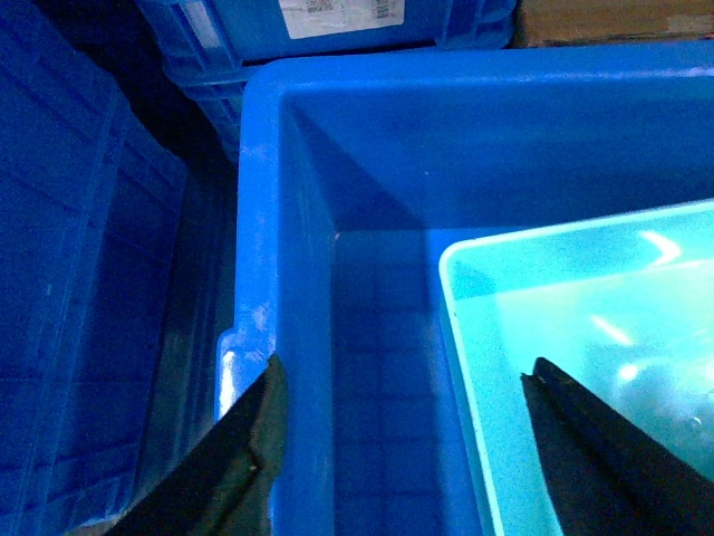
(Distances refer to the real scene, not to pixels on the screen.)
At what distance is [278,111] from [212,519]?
16.7cm

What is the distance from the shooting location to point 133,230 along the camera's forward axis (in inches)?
17.31

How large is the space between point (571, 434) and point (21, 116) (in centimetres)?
37.6

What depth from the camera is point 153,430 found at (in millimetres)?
492

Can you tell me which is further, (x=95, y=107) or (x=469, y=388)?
(x=95, y=107)

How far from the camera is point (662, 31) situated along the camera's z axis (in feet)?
1.234

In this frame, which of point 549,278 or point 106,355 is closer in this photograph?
point 549,278

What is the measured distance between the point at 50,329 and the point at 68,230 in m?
0.078

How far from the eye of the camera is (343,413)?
31.7cm

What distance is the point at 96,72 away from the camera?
383 millimetres

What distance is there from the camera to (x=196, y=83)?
38.1cm

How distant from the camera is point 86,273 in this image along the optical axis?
14.74 inches

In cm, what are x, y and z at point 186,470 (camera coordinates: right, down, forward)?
(-2.7, 2.9, 6.8)

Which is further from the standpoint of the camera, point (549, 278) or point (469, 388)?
point (549, 278)

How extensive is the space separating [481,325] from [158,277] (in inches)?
14.09

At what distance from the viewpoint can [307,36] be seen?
349mm

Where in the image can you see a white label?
(340,17)

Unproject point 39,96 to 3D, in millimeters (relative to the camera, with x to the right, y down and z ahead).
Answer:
(-233, -130, 321)
